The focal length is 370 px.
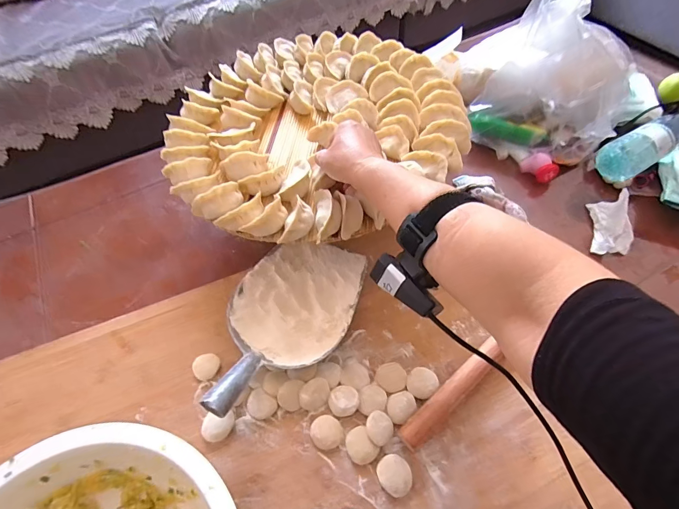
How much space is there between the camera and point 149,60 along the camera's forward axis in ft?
3.62

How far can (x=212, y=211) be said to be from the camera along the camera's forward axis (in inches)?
17.69

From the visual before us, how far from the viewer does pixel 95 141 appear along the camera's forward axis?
1.20 m

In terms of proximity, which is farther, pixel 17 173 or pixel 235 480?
pixel 17 173

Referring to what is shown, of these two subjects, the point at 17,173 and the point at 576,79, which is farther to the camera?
the point at 17,173

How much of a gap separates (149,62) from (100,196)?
0.65m

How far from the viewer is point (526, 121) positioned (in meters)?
0.63

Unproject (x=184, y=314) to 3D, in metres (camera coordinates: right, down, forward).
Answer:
(-0.214, 0.083, 0.511)

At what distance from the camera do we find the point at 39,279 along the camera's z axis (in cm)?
57.4

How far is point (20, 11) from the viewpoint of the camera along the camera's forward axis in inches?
45.97

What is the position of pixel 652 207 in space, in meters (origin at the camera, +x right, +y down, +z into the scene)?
(0.531, -0.080, 0.625)

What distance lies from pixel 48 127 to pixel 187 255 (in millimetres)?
892

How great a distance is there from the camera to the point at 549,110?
610mm

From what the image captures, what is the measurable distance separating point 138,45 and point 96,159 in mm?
406

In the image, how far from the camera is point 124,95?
114.1cm

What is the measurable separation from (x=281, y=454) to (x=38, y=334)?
0.39 metres

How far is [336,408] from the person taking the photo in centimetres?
42.2

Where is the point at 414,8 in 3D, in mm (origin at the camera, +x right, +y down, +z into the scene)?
(292, -962, 1441)

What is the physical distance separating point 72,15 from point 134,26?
251 mm

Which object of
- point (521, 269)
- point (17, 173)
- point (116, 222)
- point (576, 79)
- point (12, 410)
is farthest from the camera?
point (17, 173)

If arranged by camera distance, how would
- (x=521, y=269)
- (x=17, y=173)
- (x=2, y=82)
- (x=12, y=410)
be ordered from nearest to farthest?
(x=521, y=269) < (x=12, y=410) < (x=2, y=82) < (x=17, y=173)

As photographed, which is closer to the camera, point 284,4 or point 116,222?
point 116,222

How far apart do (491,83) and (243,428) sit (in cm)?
63.6
